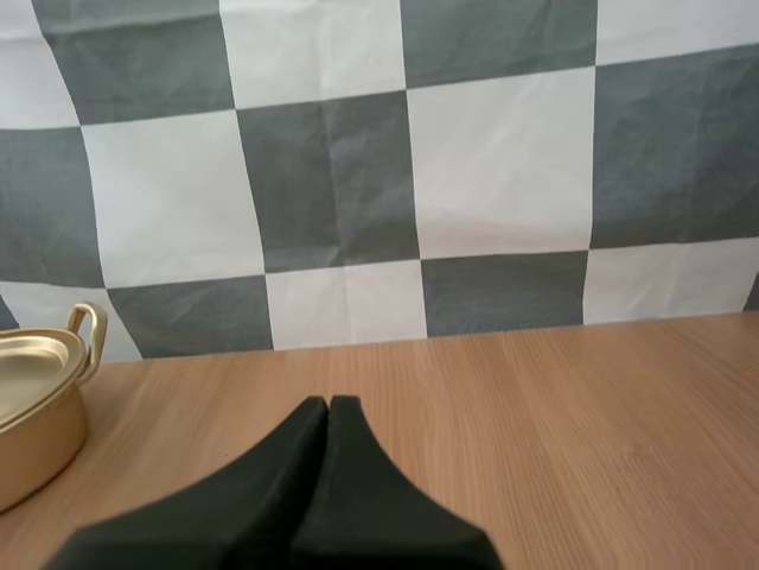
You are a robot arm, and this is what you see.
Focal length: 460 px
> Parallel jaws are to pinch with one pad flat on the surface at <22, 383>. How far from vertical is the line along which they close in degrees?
4
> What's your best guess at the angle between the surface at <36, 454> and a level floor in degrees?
87
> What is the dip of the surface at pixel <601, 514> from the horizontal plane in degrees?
0
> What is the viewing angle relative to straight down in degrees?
66
